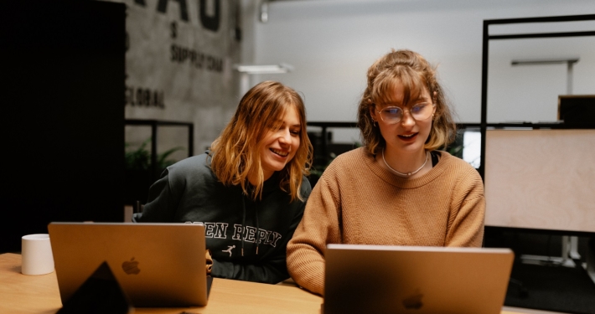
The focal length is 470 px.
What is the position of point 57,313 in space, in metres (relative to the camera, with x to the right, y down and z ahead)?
(-0.54, 0.35, 1.06)

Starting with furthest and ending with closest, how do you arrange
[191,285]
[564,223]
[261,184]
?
[564,223] → [261,184] → [191,285]

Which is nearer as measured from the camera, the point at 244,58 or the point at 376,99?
the point at 376,99

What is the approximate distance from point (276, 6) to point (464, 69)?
306cm

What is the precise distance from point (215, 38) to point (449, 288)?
5940mm

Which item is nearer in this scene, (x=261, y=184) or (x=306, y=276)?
(x=306, y=276)

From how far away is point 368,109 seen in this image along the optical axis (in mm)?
1558

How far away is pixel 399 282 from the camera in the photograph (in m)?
0.92

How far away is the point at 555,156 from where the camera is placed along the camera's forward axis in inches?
98.6

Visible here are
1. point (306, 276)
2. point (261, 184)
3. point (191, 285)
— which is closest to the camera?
point (191, 285)

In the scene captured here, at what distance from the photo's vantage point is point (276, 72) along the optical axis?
7102mm

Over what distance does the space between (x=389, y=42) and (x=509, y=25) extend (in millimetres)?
1601

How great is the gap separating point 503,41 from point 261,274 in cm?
568

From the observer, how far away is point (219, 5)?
651cm

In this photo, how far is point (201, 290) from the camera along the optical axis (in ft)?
3.69

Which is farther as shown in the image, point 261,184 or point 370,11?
point 370,11

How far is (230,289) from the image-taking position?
1296 millimetres

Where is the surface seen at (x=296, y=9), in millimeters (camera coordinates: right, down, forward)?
(-19, -2287, 7305)

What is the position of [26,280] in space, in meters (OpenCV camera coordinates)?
(-0.79, 0.36, 1.37)

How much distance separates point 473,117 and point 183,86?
3.83 meters

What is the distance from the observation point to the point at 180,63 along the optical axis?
5.53m

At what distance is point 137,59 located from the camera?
474 cm

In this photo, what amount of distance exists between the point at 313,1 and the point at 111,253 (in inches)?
263
